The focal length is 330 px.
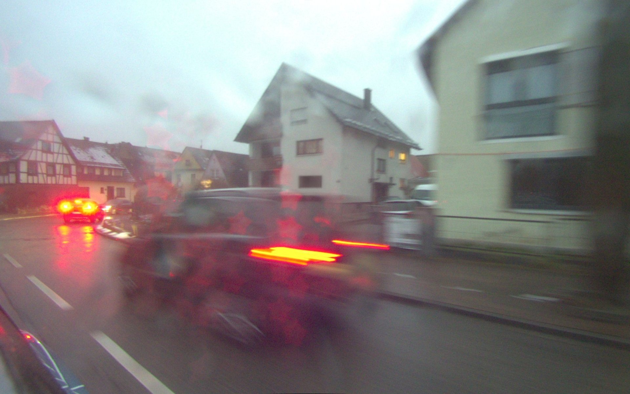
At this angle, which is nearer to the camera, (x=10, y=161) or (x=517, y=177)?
(x=517, y=177)

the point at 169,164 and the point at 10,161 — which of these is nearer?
the point at 10,161

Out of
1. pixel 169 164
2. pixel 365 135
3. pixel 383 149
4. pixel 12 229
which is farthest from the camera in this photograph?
pixel 169 164

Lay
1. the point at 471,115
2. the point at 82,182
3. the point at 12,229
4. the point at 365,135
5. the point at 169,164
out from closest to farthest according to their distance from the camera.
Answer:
the point at 471,115 < the point at 12,229 < the point at 365,135 < the point at 82,182 < the point at 169,164

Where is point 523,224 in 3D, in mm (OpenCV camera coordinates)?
(5607, 719, 8603)

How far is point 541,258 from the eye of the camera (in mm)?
6720

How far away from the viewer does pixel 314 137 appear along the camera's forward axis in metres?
27.3

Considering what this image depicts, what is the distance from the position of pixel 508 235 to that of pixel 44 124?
40356 mm

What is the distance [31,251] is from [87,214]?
15.5 m

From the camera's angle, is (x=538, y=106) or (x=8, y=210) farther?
(x=8, y=210)

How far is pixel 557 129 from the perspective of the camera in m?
8.21

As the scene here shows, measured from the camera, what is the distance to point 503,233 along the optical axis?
8.89 meters

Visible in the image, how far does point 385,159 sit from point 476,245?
76.8ft

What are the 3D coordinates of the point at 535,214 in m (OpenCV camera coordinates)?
(5.82, 0.47, 8.46)

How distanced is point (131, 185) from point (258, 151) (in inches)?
1061

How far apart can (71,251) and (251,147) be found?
23.4 metres

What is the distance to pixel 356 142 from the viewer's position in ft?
89.8

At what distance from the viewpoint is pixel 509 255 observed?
27.7ft

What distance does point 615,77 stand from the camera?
12.6 ft

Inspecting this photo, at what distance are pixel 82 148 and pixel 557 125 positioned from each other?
52.0 m

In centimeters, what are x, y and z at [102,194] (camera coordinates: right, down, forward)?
(-2793, -13, 4396)

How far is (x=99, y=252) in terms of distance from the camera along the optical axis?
9653 mm

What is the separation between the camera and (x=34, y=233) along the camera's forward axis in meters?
15.1
